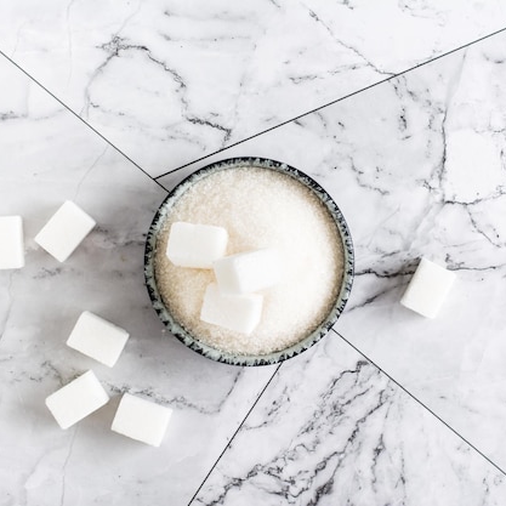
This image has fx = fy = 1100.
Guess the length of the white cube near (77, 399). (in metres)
0.021

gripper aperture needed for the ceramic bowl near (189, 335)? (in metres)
0.075

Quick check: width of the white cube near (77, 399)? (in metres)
0.014

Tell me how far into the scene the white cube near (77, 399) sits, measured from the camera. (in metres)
0.416

